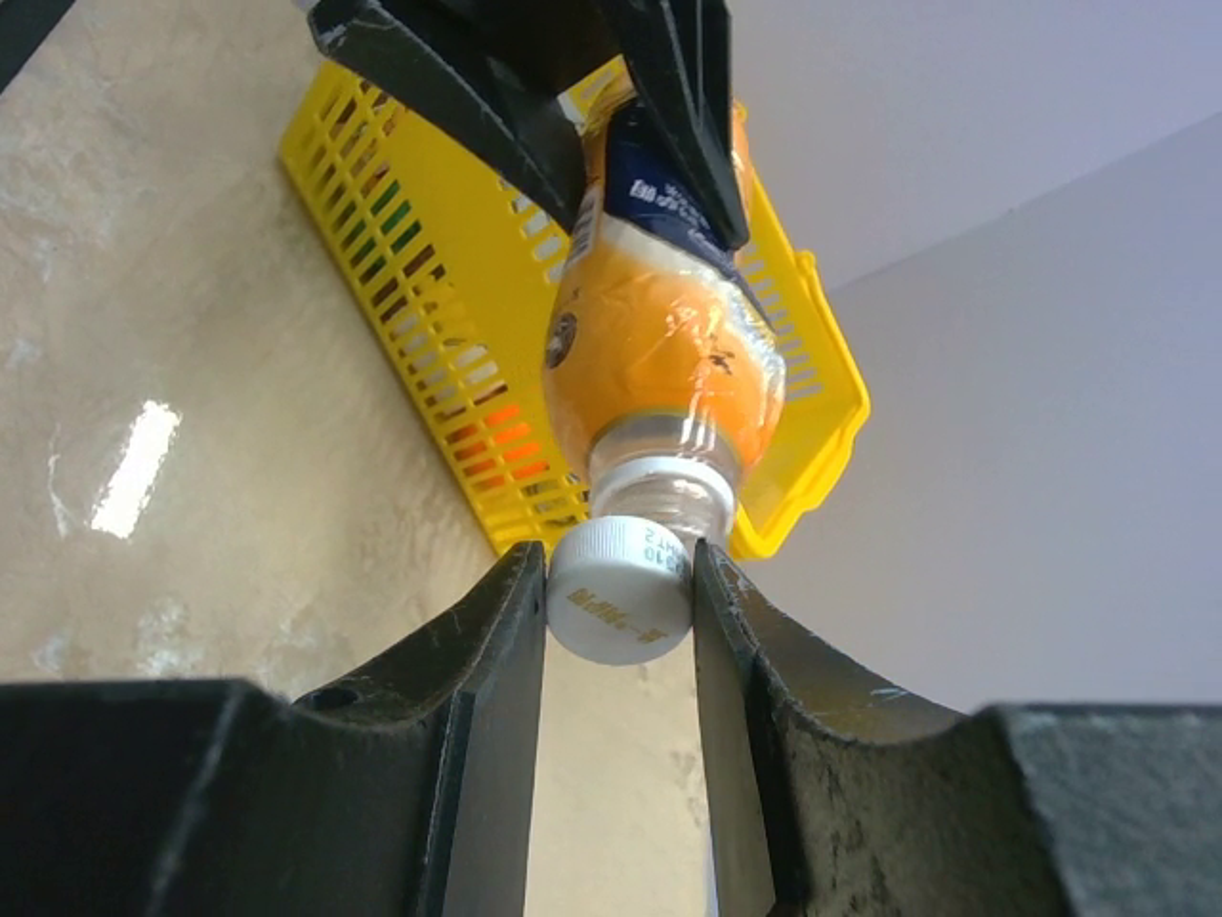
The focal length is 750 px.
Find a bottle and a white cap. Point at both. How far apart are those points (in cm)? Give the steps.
Bottle: pixel (663, 367), depth ≈ 17.0 cm
White cap: pixel (621, 568), depth ≈ 13.4 cm
Offset across the image ≈ 4.2 cm
Depth offset = 17.0 - 13.4 = 3.6 cm
Distance = √(offset across the image² + depth offset²) = √(4.2² + 3.6²) = 5.5 cm
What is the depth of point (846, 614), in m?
0.734
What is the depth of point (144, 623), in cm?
40.7
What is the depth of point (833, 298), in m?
0.923
